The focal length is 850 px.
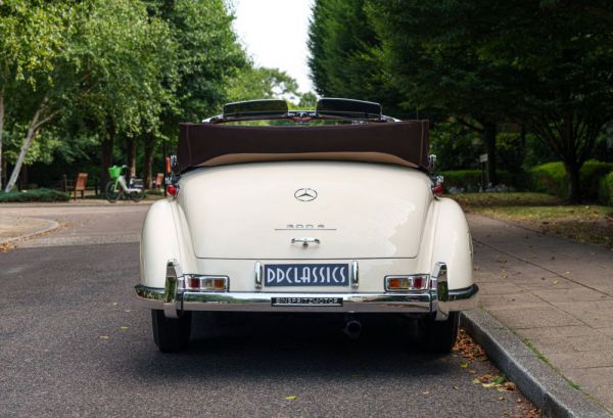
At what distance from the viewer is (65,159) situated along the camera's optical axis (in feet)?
195

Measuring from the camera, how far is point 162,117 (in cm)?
3962

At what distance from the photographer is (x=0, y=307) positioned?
7.67m

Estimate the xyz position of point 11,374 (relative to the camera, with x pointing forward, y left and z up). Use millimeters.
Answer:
(5102, 1765, -991)

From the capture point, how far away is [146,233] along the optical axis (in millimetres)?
5371

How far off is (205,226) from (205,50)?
115ft

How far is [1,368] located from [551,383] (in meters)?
3.26

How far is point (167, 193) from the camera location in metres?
6.24

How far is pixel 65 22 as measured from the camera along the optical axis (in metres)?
30.1

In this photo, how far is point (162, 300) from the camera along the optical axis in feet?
16.5

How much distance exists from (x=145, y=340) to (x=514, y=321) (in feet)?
8.61

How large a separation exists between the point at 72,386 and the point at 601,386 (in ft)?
9.38

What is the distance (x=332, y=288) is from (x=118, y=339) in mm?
2004

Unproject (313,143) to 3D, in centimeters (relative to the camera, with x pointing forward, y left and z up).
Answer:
(568, -4, 44)

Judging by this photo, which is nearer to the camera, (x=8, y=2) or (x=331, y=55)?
(x=8, y=2)

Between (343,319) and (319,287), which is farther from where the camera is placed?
(343,319)

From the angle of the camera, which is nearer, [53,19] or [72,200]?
[53,19]

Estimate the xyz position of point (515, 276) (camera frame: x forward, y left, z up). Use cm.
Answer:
(841, -206, -67)

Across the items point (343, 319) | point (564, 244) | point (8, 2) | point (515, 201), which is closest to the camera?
point (343, 319)

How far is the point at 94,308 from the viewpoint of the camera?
7520 mm

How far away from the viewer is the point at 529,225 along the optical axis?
48.3ft

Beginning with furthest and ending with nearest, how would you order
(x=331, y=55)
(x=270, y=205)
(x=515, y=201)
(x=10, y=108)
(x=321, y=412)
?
(x=331, y=55), (x=10, y=108), (x=515, y=201), (x=270, y=205), (x=321, y=412)

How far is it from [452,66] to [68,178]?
152 feet
